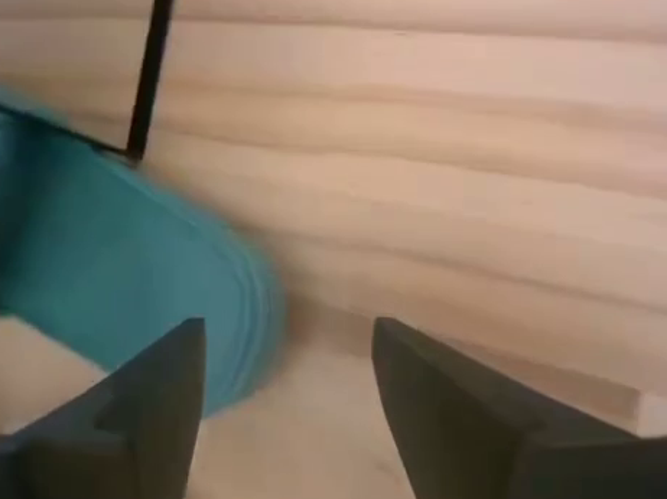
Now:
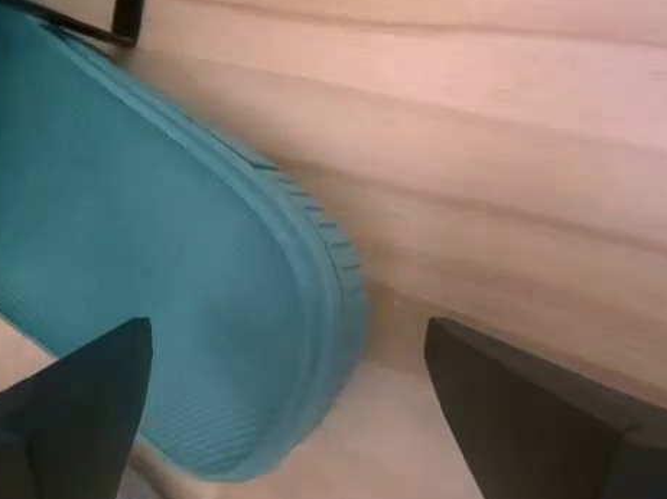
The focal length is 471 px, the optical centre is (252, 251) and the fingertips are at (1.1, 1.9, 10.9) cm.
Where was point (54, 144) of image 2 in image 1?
[91, 219]
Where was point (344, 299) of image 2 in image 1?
[270, 304]
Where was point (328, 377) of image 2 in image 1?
[258, 354]
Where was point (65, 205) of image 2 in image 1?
[97, 258]
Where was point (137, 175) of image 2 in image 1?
[149, 235]
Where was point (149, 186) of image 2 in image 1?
[157, 241]
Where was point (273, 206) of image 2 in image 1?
[233, 252]
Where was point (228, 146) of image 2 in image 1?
[206, 216]
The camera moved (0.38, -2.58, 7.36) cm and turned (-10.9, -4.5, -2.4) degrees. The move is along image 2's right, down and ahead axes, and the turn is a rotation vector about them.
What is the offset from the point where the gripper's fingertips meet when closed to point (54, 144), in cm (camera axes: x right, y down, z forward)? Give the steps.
Match in image 1: (91, 219)
Lens distortion: small
Corrected for the turn = (91, 219) rotated by (10.9, 4.5, 2.4) degrees = (130, 122)
Disparity in x = 130 - 54 = 76 px
Pixels from centre = 130 - 252 = -122 px
Depth = (focal length * move right - pixels from centre * move ahead) / disparity = (471 * 0.38 - (-122) * 7.36) / 76 = (178.98 - (-897.92)) / 76 = 1076.9 / 76 = 14.2 cm
Right of the camera = (x - centre x) * depth / focal length = (54 - 252) * 14.2 / 471 = -6.0 cm
Down from the camera = (y - centre y) * depth / focal length = (144 - 251) * 14.2 / 471 = -3.2 cm
From the fingertips = (right, down, depth) - fingertips = (-6.0, -3.2, 14.2) - (1.1, 1.9, 10.9) = (-7.1, -5.1, 3.3) cm
Between the fingers? no
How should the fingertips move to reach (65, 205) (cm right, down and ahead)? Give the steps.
Match in image 1: (97, 258)
Lens distortion: small
Corrected for the turn = (97, 258) rotated by (10.9, 4.5, 2.4) degrees = (137, 163)
Disparity in x = 137 - 65 = 72 px
Pixels from centre = 137 - 252 = -115 px
Depth = (focal length * move right - pixels from centre * move ahead) / disparity = (471 * 0.38 - (-115) * 7.36) / 72 = (178.98 - (-846.4)) / 72 = 1025.38 / 72 = 14.2 cm
Right of the camera = (x - centre x) * depth / focal length = (65 - 252) * 14.2 / 471 = -5.6 cm
Down from the camera = (y - centre y) * depth / focal length = (205 - 251) * 14.2 / 471 = -1.4 cm
From the fingertips = (right, down, depth) - fingertips = (-5.6, -1.4, 14.2) - (1.1, 1.9, 10.9) = (-6.7, -3.3, 3.3) cm
Between the fingers? no
